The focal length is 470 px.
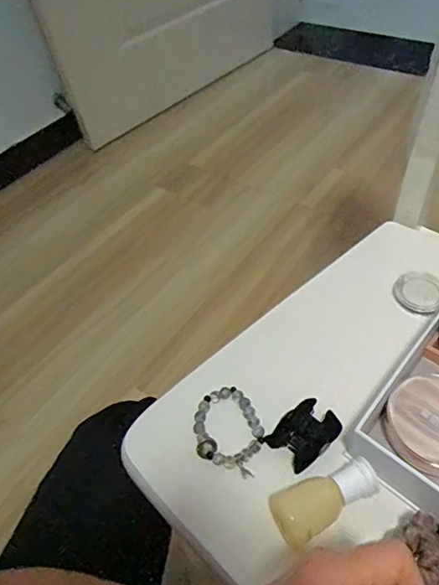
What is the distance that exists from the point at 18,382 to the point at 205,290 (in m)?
0.401

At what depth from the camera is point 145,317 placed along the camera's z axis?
1.000 meters

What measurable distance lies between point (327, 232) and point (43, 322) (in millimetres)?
669

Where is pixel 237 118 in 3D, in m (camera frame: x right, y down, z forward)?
(0.055, -0.534, 1.412)

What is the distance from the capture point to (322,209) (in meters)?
1.140

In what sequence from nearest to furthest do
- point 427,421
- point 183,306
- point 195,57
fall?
point 427,421 < point 183,306 < point 195,57

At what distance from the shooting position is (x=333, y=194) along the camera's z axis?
1160mm

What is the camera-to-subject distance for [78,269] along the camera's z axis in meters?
1.111

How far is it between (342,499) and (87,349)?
718mm

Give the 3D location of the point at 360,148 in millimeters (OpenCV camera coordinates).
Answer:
(390, -397, 1260)

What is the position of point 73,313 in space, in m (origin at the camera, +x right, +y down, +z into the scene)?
(-0.313, 0.043, 1.043)

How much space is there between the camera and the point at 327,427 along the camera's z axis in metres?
0.376

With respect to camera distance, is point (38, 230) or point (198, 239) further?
point (38, 230)

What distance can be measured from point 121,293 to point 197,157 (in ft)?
1.637

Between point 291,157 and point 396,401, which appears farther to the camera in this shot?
point 291,157

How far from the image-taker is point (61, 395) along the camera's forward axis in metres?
0.903

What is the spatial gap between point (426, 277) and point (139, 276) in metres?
0.727

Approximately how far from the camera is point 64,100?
124.3 centimetres

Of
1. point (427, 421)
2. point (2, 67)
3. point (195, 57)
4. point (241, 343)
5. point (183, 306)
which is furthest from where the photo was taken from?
point (195, 57)

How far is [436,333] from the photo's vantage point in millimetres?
403

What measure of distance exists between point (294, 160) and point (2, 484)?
3.133ft

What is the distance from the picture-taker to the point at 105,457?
48.1 centimetres

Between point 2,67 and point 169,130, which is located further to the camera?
point 169,130
